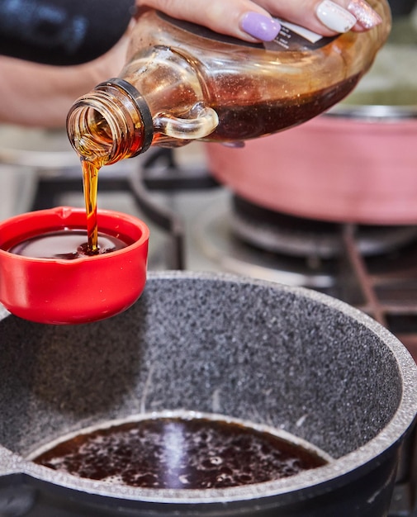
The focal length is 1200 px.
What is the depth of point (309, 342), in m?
0.63
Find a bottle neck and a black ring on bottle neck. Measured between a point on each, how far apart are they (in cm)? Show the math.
Bottle neck: at (110, 123), depth ≈ 53.4 cm
Black ring on bottle neck: at (141, 110), depth ≈ 54.6 cm
Gap in the image plane ≈ 1.5 cm
Depth gap = 54.6 − 53.4 = 1.2 cm
Distance = √(gap in the image plane² + depth gap²) = √(1.5² + 1.2²) = 1.9 cm
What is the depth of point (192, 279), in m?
0.64
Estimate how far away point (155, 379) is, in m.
0.67
